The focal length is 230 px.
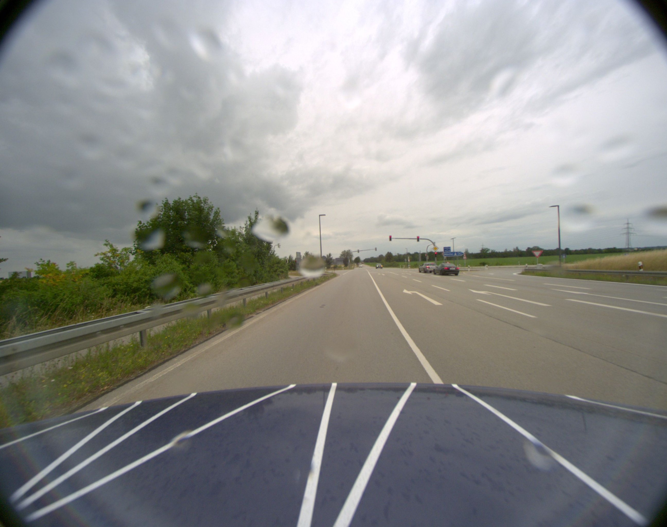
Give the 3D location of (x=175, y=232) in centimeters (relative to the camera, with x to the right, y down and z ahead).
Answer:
(-897, -191, 1317)

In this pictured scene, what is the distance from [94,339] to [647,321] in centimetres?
1172

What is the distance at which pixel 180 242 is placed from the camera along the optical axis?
1377cm

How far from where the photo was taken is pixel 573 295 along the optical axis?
10416 mm

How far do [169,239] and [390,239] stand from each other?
35.2 meters

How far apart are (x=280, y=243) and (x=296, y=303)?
43.5m

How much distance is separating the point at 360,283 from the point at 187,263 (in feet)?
40.2

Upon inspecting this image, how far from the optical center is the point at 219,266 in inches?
519

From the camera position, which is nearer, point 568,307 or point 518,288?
point 568,307

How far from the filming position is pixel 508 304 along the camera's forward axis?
870cm

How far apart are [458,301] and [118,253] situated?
13960 mm

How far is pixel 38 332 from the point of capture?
609 cm

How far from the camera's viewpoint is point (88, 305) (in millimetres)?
7233

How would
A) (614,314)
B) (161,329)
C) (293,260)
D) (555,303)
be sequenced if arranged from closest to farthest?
(161,329) < (614,314) < (555,303) < (293,260)

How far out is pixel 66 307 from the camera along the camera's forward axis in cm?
646

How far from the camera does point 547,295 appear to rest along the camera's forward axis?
1051 centimetres

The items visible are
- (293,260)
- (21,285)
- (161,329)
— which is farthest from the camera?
(293,260)

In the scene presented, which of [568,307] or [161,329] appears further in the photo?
[568,307]

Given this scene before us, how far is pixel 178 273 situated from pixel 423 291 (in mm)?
12372

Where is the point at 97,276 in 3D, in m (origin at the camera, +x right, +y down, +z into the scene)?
(-9.24, 0.42, 9.12)

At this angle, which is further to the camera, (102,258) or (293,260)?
(293,260)

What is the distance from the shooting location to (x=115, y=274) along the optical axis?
30.1ft

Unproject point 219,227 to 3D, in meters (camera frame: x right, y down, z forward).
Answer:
(-7.03, -2.39, 14.32)
